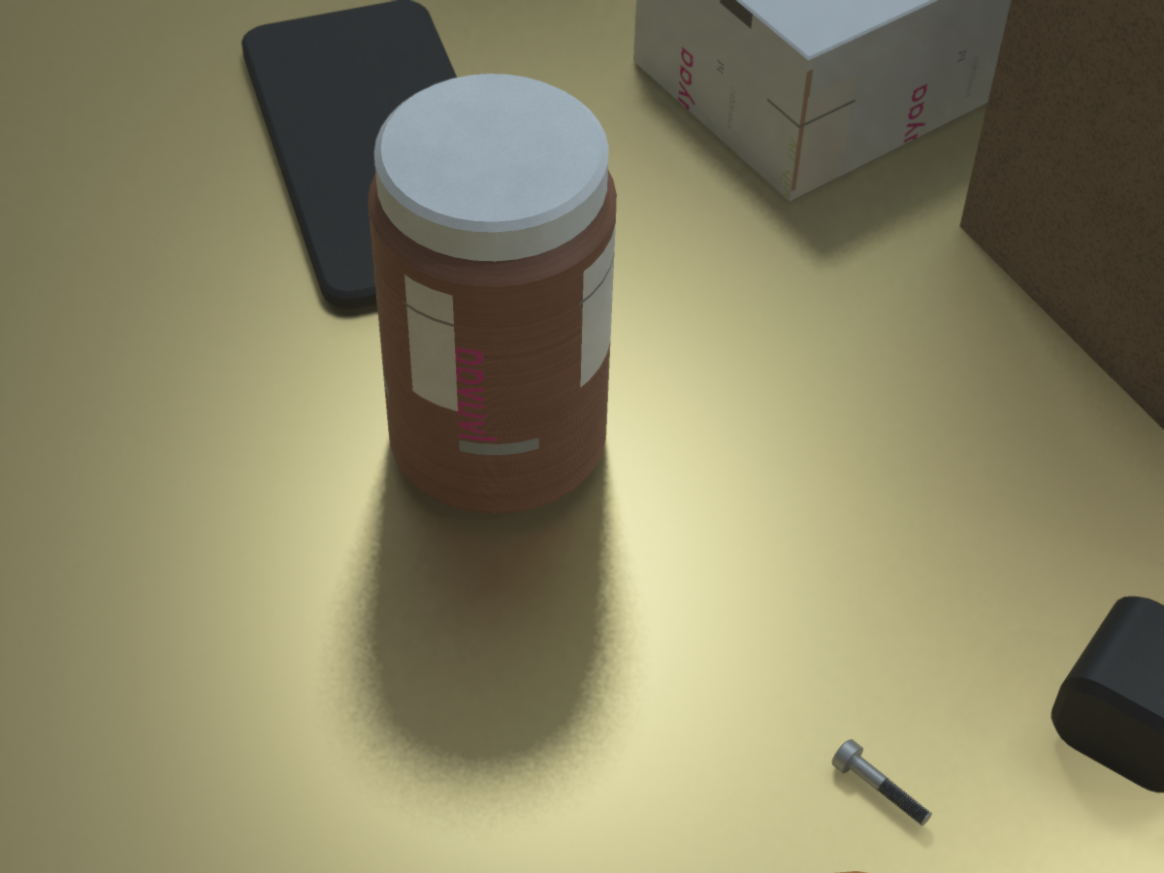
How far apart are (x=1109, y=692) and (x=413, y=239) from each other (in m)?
0.23

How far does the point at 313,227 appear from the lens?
0.70m

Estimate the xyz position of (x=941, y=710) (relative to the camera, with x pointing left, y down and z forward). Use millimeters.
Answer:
(-107, 82, 585)

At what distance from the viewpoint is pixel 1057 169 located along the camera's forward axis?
25.75 inches

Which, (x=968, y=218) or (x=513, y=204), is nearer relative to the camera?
(x=513, y=204)

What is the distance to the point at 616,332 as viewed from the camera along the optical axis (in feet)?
2.24

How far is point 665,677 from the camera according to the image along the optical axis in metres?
0.59

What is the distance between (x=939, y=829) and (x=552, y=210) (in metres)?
0.21

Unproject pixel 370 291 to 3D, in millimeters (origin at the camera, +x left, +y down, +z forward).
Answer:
(73, -50, 682)

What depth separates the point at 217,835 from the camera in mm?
554

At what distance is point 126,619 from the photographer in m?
0.60

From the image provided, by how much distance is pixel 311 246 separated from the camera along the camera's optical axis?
0.70 meters

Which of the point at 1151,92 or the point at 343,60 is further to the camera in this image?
the point at 343,60

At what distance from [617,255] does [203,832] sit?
0.26 m

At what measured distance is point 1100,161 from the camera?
63.3 centimetres

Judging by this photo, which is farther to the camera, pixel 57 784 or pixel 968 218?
pixel 968 218

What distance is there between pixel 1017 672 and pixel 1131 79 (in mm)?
185
